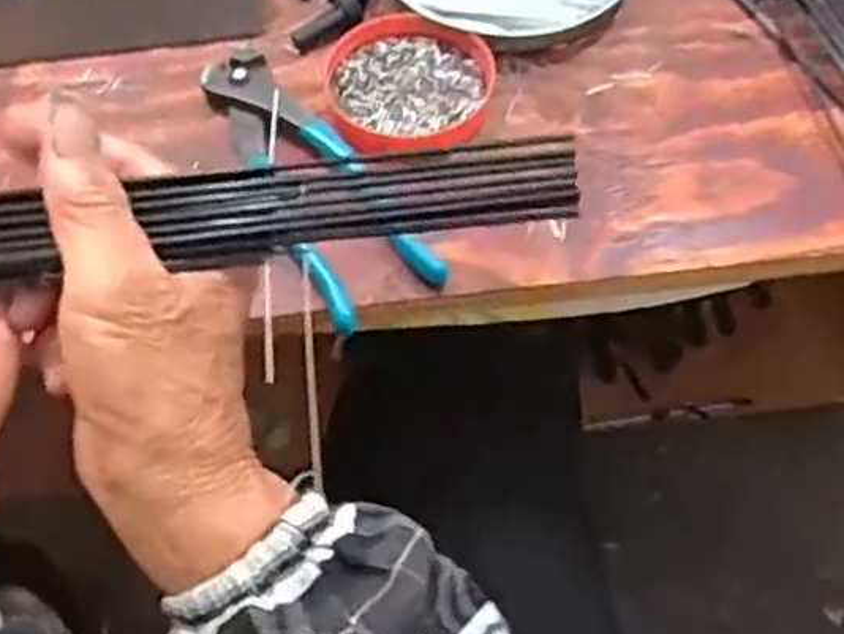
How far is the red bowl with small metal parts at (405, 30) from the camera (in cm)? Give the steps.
Opposite edges: (323, 82), (496, 82)
Actual size ~ 8.3 cm
Size in pixels = 496 - 323 = 173 px
Focal length ~ 940 px
Depth = focal length * actual size / size in pixels = 940 * 8.3 / 173 = 45.1 cm
